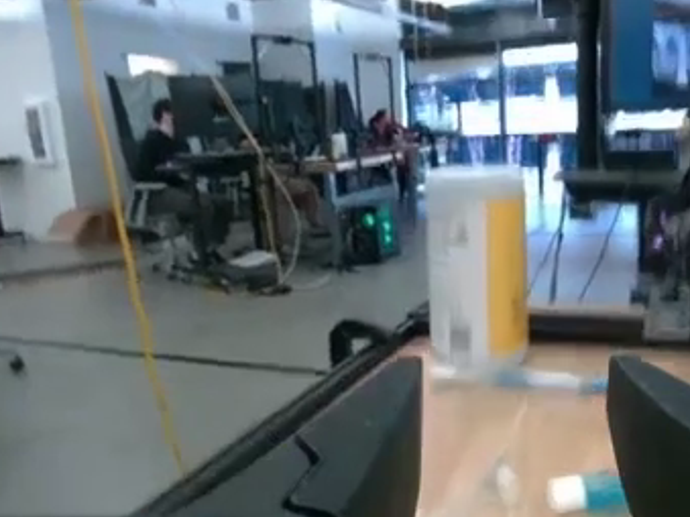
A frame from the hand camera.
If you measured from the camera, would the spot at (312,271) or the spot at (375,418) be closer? The spot at (375,418).
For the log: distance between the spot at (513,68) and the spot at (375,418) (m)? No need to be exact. 5.6 m.
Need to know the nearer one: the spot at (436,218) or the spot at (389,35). The spot at (436,218).
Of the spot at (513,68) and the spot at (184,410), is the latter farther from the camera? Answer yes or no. No.
